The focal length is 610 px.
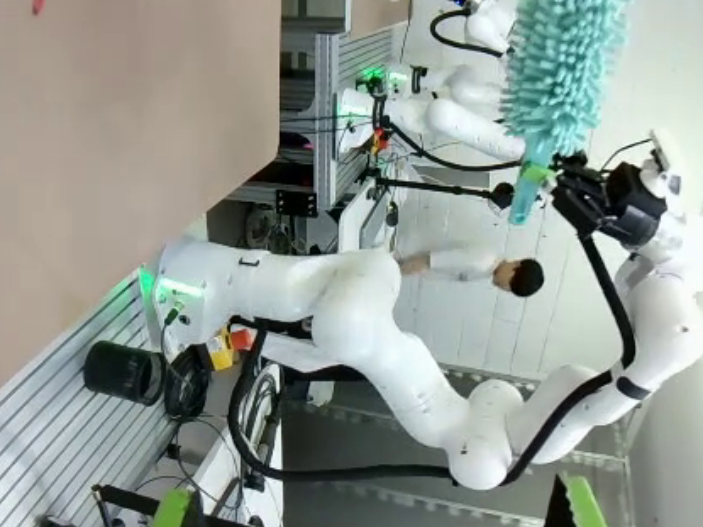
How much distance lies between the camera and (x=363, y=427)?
3510mm

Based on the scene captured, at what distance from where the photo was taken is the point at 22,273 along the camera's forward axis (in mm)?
511

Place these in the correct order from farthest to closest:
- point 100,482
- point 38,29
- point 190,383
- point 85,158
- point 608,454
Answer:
point 608,454 → point 190,383 → point 100,482 → point 85,158 → point 38,29

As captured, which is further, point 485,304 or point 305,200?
point 485,304

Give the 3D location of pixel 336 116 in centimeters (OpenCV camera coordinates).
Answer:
(-4.7, -48.4, 196.1)

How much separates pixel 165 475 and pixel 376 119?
148.6 cm

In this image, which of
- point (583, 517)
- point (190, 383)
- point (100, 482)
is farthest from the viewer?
point (190, 383)

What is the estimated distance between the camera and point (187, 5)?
2.427 feet

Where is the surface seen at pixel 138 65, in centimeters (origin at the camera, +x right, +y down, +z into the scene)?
(-24.1, -23.3, 65.2)

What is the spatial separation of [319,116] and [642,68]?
2.101m

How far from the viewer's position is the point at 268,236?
2.197 metres

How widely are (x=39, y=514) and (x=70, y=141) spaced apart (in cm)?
52.1

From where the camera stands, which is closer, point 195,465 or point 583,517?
point 583,517

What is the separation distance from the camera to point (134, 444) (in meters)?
0.992

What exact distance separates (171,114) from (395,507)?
8.981 ft

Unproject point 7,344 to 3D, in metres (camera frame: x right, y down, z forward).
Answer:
(-0.317, 0.067, 0.500)

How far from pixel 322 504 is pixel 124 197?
2.712 m

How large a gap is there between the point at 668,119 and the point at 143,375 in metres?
3.193

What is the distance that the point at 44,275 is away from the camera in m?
0.546

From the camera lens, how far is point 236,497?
50.63 inches

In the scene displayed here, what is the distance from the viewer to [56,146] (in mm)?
532

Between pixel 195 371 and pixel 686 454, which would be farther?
pixel 686 454

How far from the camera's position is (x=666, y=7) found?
9.308 ft
